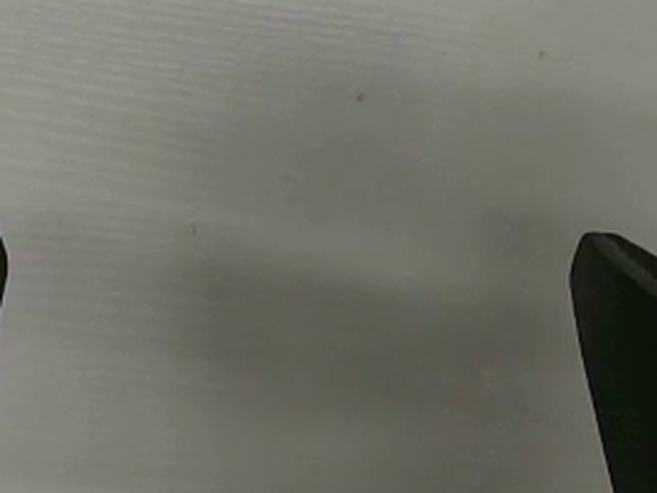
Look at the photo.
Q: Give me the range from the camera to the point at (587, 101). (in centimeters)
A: 21.2 cm
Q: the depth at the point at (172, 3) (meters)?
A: 0.206 m
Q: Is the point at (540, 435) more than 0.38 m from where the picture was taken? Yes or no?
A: no
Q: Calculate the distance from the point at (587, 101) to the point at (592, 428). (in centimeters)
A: 8.4 cm
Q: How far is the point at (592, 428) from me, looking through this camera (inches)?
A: 9.6 in
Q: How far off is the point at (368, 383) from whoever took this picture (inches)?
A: 9.5 in
